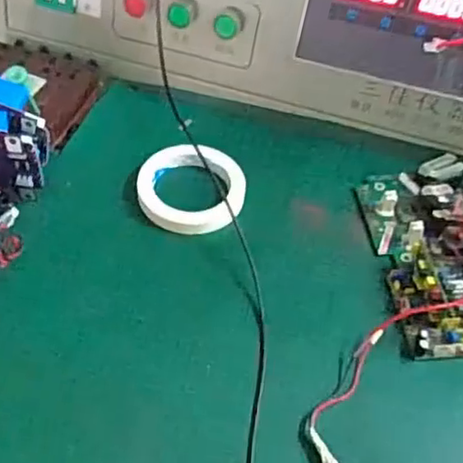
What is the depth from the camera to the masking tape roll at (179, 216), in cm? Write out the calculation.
Edge pixels: (136, 189), (246, 189)
Real size parallel to the image plane ≈ 10.7 cm
Apparent size = 246 − 136 = 110 px
Focal length ≈ 630 px
Distance = focal length × real size / apparent size = 630 × 10.7 / 110 = 61.3 cm
